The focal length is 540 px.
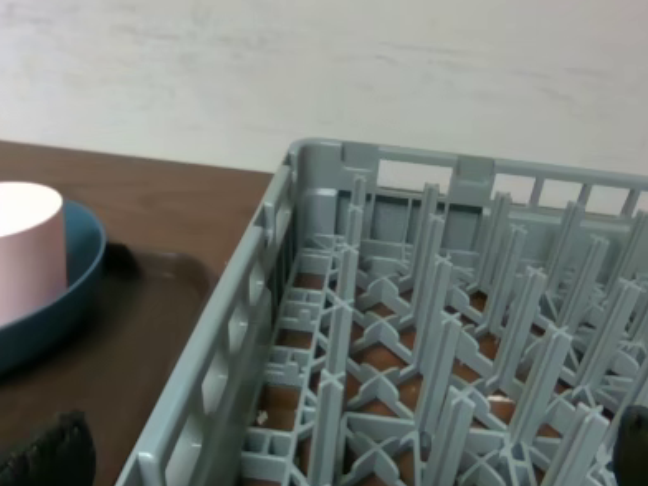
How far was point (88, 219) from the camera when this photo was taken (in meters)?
0.390

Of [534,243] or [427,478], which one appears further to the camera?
[534,243]

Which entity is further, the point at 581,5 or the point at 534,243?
the point at 581,5

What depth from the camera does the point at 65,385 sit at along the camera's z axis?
12.45 inches

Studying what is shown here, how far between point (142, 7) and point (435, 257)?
1.288ft

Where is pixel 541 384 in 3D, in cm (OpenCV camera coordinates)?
(11.1, 7.2, 26.8)

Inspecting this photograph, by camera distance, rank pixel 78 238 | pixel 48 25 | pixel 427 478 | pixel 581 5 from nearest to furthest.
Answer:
pixel 427 478 → pixel 78 238 → pixel 581 5 → pixel 48 25

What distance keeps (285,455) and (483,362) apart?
0.482 ft

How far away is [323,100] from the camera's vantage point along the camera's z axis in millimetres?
569

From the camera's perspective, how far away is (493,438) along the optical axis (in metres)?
0.282

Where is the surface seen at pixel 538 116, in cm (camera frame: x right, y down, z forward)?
(22.0, -13.0, 54.5)

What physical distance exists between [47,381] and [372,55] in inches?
16.11

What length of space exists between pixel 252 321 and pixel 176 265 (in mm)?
152

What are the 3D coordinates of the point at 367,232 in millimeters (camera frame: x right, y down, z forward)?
(36, -9, 441)

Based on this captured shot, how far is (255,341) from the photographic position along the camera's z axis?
30.2 centimetres

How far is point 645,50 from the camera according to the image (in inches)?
19.81

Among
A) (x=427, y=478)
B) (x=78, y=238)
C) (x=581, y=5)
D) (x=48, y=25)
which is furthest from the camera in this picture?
(x=48, y=25)

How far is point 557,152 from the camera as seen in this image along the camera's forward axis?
559mm

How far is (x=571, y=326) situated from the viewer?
36.6 cm

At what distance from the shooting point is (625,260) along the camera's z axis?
40.4 centimetres

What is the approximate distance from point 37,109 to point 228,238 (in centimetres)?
31.2

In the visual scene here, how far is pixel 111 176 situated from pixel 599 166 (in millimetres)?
518
